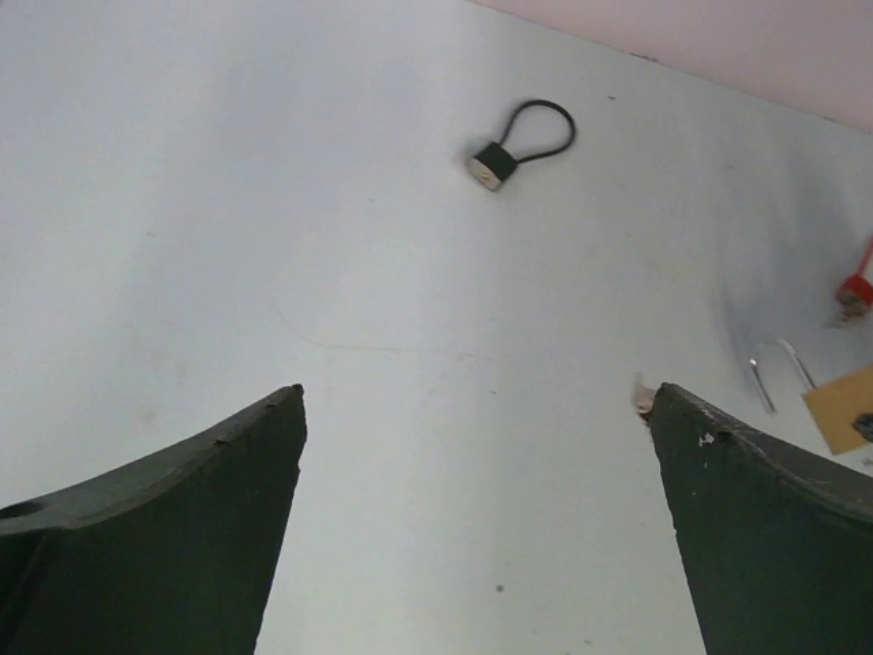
Measured from the fingertips, the brass padlock @ (868, 392) is 38.9 cm away.
